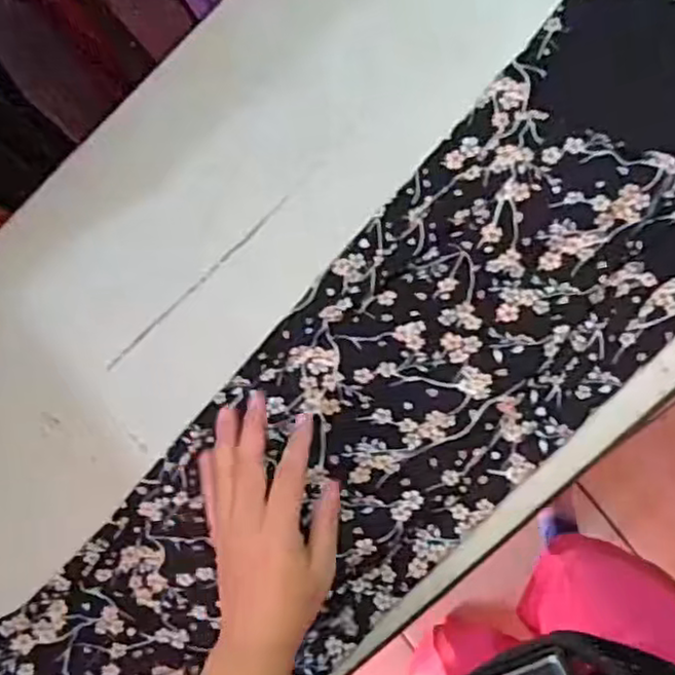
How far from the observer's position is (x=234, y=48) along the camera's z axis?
54.3 cm

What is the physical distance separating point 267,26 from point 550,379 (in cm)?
32.4

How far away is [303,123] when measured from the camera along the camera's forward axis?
0.551 meters

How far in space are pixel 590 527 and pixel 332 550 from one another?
80.8 centimetres

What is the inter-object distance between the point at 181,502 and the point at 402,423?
171 mm

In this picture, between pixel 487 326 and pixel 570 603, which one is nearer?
pixel 487 326

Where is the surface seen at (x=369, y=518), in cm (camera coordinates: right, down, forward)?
(2.2, 12.3, 45.3)

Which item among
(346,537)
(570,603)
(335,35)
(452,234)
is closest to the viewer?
(346,537)

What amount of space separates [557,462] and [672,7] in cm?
31.8

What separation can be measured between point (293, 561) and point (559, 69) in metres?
0.378

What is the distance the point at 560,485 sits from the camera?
470 millimetres

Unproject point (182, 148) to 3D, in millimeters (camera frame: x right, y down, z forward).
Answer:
(-115, -136, 550)

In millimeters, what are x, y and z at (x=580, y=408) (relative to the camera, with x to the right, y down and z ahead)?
(167, 50, 468)

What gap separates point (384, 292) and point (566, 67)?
0.197m

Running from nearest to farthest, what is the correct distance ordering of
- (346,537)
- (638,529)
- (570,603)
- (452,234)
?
(346,537), (452,234), (570,603), (638,529)

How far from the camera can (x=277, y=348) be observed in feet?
1.654

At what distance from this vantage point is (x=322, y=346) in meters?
0.492

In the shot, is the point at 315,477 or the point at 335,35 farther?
the point at 335,35

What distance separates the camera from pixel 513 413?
0.470 m

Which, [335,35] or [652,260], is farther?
[335,35]

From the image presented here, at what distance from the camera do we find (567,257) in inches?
18.87

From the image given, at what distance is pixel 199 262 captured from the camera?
1.790 feet

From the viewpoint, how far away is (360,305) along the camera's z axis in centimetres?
49.4
